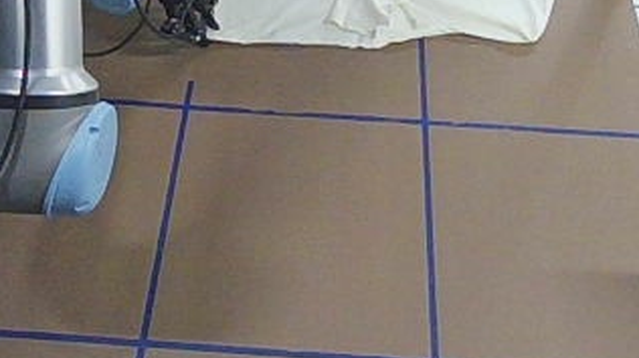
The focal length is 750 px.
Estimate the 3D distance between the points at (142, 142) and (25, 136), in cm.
51.0
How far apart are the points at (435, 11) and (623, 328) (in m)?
0.62
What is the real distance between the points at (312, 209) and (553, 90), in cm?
47.9
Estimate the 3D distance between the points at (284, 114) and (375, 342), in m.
0.41
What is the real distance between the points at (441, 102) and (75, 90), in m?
0.72
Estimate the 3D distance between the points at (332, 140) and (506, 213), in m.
0.29
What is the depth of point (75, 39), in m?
0.73
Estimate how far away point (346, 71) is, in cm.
129.8
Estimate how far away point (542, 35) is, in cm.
134.5
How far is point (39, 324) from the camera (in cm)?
103.4
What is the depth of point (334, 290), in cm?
106.5
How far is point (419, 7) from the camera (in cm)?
138.0
